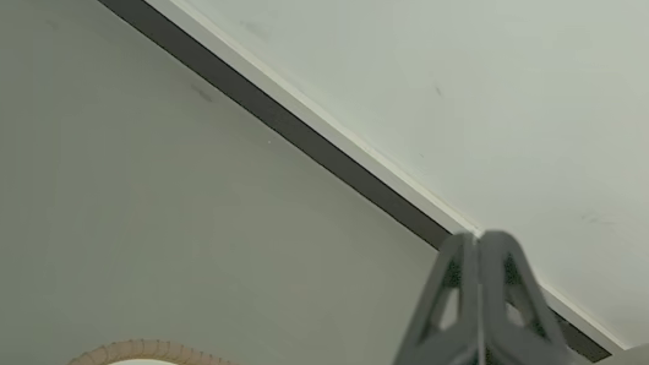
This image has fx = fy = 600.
From where the picture was taken, the spot at pixel [399, 233] is about 32.9 in away.
From where the picture was taken, the spot at pixel [11, 22] is about 26.1 in away.
The distance from the camera to the spot at pixel [129, 151] comes out to 26.1 in.
The estimated distance from the spot at pixel [234, 36] to the spot at pixel [232, 179] is 6.5 in.
The depth of the spot at pixel [234, 36] is 28.7 in.
